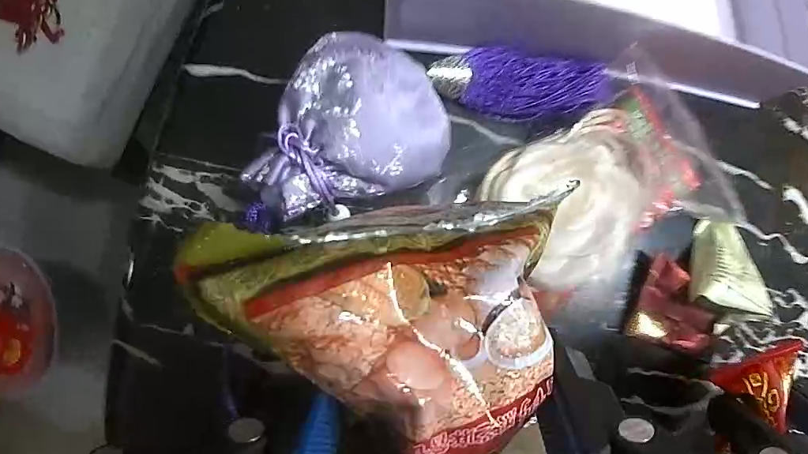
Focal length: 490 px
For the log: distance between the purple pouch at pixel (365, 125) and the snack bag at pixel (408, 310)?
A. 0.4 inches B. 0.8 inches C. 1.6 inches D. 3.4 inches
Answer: D. 3.4 inches
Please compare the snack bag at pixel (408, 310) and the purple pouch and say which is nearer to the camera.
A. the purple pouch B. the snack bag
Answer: B. the snack bag
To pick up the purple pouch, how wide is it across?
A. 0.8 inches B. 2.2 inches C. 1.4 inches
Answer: B. 2.2 inches
